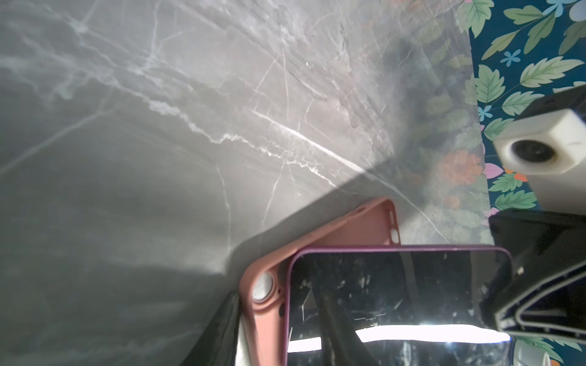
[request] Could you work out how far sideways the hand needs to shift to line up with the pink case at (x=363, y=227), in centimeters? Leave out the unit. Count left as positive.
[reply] -6.7
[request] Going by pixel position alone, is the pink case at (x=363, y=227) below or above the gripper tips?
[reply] above
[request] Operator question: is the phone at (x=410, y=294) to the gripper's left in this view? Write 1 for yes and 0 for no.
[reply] 0
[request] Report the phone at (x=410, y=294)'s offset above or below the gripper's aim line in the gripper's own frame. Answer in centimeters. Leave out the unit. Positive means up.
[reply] -2.6
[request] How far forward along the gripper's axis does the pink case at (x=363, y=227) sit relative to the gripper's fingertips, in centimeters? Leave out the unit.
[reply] 6.8
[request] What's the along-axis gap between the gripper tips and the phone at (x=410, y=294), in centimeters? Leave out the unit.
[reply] 2.3
